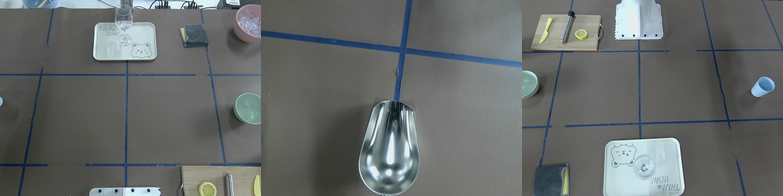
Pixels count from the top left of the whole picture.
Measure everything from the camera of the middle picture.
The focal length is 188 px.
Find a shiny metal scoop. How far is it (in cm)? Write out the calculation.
Location: (390, 155)
Opposite edges: (361, 148), (418, 148)
Apparent size = 418 − 361 = 57 px
Physical size ≈ 9.5 cm
Distance = focal length × physical size / apparent size = 188 × 9.5 / 57 = 31.3 cm
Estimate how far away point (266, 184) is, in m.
0.344
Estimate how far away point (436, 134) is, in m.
0.339
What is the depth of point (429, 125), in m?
0.338
